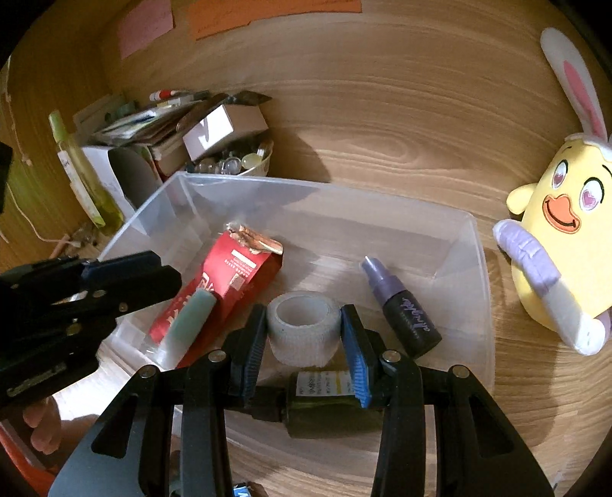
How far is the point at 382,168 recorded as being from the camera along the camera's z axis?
9.75 inches

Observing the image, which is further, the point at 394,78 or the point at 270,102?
the point at 270,102

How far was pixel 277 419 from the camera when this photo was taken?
0.106 metres

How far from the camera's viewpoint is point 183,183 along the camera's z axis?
0.201m

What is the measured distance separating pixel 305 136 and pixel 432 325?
0.236 metres

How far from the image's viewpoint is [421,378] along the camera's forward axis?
62 mm

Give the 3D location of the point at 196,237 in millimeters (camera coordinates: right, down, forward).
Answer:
(-111, -18, 231)

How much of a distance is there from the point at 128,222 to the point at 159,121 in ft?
0.398

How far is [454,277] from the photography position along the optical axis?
143 millimetres

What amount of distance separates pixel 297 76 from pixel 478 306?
25.9 centimetres

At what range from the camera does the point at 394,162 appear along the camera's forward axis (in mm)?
236

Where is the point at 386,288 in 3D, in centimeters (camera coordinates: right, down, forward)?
(6.1, 2.5, 16.1)

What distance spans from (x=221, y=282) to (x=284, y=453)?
0.137m

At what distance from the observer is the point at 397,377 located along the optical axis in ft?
0.213

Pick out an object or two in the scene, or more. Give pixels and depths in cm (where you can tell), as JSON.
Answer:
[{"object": "dark green bottle", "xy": [325, 405], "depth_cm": 10.0}, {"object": "clear plastic bin", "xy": [344, 191]}, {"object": "red packet", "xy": [230, 268], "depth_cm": 18.2}, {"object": "purple spray bottle", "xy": [406, 317], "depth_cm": 14.0}, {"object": "pale teal tube", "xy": [187, 325], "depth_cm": 15.7}, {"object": "yellow plush chick", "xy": [562, 237]}]

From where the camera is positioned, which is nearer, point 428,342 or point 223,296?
point 428,342

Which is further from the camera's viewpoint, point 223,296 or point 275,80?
point 275,80

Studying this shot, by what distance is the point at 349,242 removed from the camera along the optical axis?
19.2 centimetres
